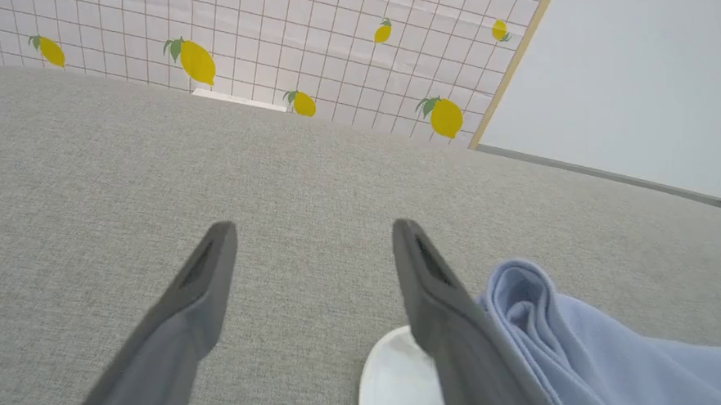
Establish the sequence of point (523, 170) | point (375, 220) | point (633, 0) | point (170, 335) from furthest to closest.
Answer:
point (633, 0) → point (523, 170) → point (375, 220) → point (170, 335)

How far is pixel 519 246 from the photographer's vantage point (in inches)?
12.82

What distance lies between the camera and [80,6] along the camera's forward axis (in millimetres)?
746

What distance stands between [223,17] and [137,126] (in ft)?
1.90

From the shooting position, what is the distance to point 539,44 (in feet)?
3.43

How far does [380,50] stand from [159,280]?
76.8 centimetres

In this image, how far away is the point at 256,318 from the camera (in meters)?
0.21

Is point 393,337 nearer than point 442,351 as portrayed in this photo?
No

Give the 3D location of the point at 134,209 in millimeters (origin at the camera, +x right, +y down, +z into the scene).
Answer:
(-145, 5, 239)

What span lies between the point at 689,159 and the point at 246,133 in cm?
141.5

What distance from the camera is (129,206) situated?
240 millimetres

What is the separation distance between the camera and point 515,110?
1.15 metres

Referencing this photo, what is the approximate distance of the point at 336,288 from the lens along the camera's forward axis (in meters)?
0.24

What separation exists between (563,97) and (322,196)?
1045 mm

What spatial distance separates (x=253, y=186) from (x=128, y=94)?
0.20 meters

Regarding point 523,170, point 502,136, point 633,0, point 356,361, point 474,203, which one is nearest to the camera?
point 356,361

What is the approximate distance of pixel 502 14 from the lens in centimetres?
84.0

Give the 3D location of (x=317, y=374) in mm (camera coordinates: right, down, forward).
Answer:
(-21, 85, 194)

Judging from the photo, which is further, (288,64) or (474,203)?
(288,64)

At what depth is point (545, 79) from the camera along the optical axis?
1.11 m

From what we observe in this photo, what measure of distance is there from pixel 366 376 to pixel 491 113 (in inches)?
34.52

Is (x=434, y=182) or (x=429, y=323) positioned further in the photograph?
(x=434, y=182)

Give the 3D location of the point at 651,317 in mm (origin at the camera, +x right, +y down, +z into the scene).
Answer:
(205, 81, 307)
